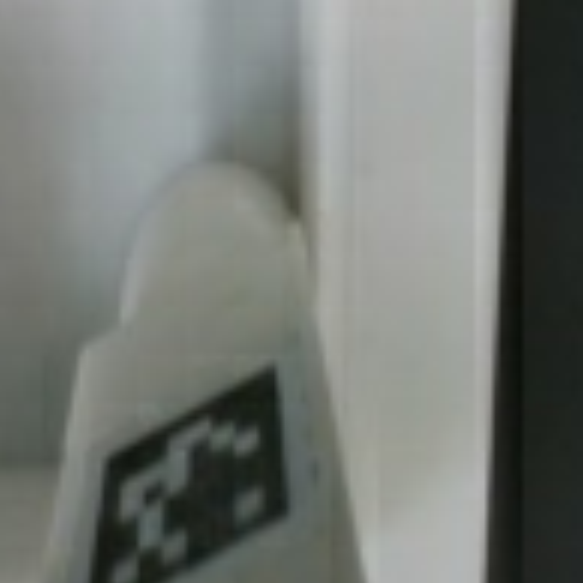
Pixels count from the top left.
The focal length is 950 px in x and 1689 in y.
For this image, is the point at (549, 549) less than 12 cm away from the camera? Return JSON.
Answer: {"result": false}
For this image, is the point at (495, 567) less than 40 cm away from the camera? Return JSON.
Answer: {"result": true}
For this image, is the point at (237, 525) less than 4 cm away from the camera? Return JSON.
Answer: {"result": false}
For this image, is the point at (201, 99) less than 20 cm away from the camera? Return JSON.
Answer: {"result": true}
